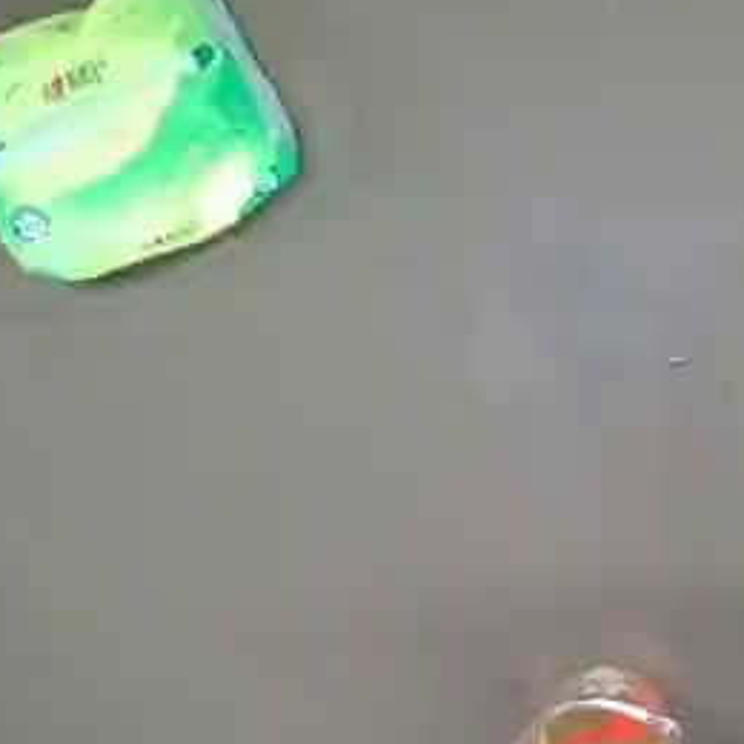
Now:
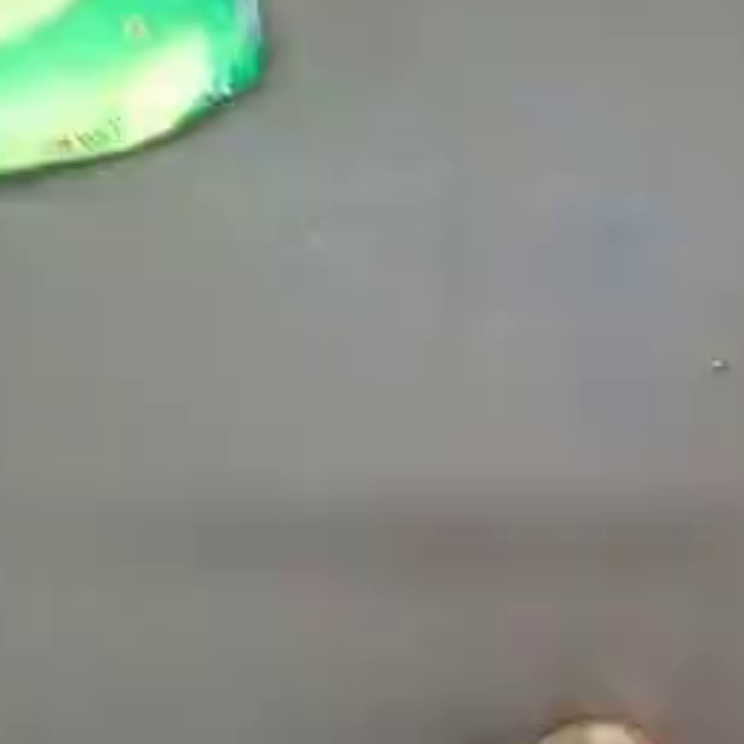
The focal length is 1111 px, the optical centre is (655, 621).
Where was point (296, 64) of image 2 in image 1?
[325, 159]
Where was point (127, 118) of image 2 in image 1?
[203, 217]
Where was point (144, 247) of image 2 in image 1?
[225, 312]
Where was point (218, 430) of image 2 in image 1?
[288, 447]
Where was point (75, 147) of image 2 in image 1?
[167, 243]
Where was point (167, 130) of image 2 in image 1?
[234, 221]
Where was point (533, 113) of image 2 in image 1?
[508, 172]
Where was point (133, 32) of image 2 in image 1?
[196, 154]
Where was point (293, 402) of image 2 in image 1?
[341, 420]
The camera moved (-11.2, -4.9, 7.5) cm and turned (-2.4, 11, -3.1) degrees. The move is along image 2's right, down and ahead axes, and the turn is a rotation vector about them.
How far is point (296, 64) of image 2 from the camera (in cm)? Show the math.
In image 1: (325, 159)
Lens distortion: small
Without the rotation = (325, 159) rotated by (2.4, -11, 3.1) degrees = (97, 38)
Parallax in x = 97 - 296 = -199 px
Pixels from centre = 97 - 655 = -558 px
Depth = (focal length * move right - pixels from centre * move ahead) / parallax = (1111 * (-11.2) - (-558) * 7.5) / (-199) = (-12443.2 - (-4185)) / (-199) = -8258.2 / (-199) = 41.5 cm
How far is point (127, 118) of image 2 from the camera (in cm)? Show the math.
In image 1: (203, 217)
Lens distortion: small
Without the rotation = (203, 217) rotated by (2.4, -11, 3.1) degrees = (-54, 84)
Parallax in x = -54 - 127 = -181 px
Pixels from centre = -54 - 655 = -709 px
Depth = (focal length * move right - pixels from centre * move ahead) / parallax = (1111 * (-11.2) - (-709) * 7.5) / (-181) = (-12443.2 - (-5317.5)) / (-181) = -7125.7 / (-181) = 39.4 cm
